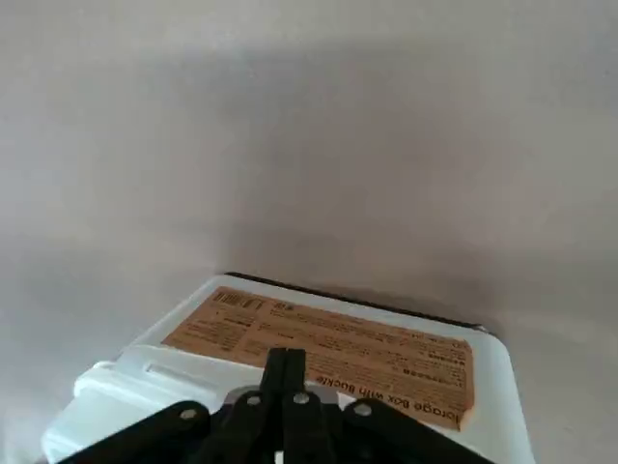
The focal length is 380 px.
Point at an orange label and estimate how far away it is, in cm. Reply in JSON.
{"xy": [417, 371], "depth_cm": 18.2}
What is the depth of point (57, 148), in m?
0.28
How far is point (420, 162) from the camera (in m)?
0.19
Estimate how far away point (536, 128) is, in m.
0.17
